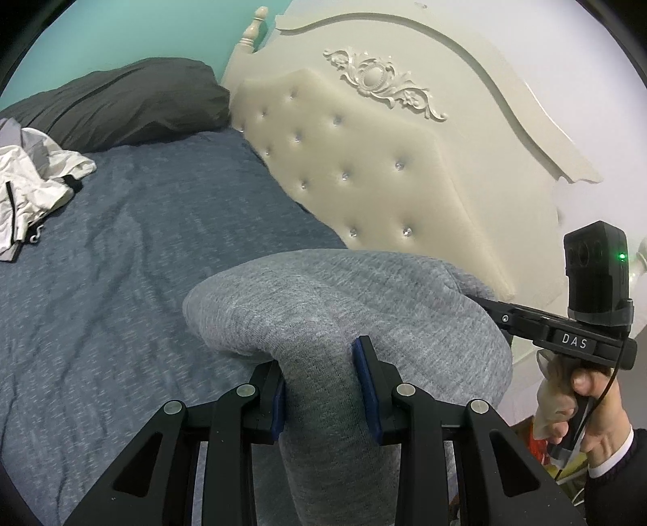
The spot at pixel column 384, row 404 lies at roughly 6.9 cm from the camera.
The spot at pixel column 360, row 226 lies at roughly 56.4 cm from the camera.
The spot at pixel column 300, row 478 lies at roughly 7.4 cm from the camera.
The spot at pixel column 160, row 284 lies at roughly 34.5 cm from the camera.
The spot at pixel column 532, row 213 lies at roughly 32.9 cm from the camera.
